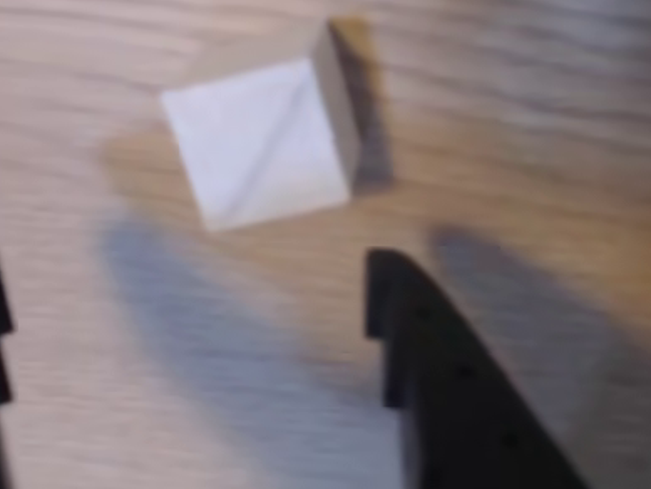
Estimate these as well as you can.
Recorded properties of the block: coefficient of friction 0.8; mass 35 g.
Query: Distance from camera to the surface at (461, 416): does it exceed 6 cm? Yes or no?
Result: Yes
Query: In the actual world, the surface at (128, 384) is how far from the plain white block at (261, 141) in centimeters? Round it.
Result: Straight line: 9 cm.
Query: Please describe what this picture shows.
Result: The picture shows a pale, cube-shaped block on a light wood-grain surface, with black gripper parts in the foreground and shadows cast nearby.
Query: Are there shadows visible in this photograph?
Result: Yes, several shadows are visible.
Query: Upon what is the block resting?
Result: On a wood-grain surface.
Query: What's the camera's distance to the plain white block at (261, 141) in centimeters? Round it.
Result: It's 12 cm away.
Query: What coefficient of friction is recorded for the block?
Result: The recorded coefficient of friction is 0.8.
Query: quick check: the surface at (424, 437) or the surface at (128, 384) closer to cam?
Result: the surface at (424, 437)
